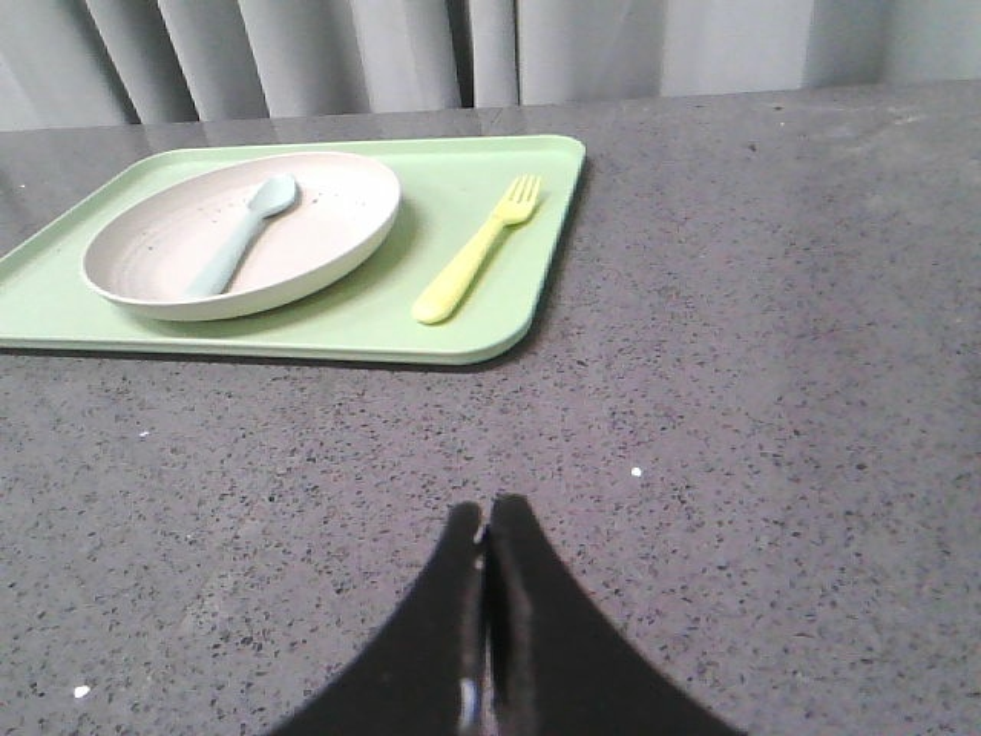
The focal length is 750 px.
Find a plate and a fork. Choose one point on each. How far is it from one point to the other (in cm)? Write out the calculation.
Plate: at (147, 253), depth ≈ 49.6 cm
Fork: at (437, 302), depth ≈ 40.5 cm
Gap across the image ≈ 19.8 cm
Depth gap = 49.6 − 40.5 = 9.1 cm
Straight-line distance = √(gap across the image² + depth gap²) = √(19.8² + 9.1²) = 21.8 cm
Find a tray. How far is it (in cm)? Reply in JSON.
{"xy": [454, 177], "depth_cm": 54.7}
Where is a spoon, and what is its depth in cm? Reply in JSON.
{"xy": [278, 192], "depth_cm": 53.4}
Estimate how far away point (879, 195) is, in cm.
44.8
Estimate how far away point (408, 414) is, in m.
0.348
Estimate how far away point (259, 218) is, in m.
0.509
